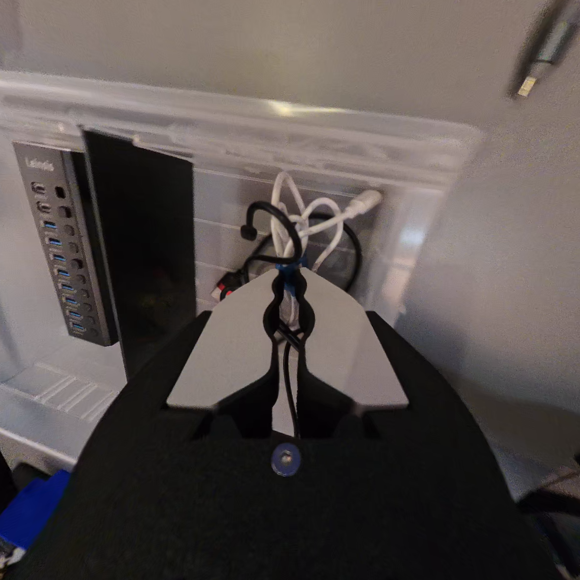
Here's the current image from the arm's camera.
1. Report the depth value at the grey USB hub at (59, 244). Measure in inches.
Estimated at 7.7 inches.
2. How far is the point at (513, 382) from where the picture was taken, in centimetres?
I'd say 17.5 centimetres.
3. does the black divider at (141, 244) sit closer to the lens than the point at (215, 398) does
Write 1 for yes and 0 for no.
0
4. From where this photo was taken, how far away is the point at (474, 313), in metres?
About 0.163 metres from the camera.
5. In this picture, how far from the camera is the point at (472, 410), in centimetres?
Close to 19.2 centimetres.
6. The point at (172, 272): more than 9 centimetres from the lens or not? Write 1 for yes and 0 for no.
1
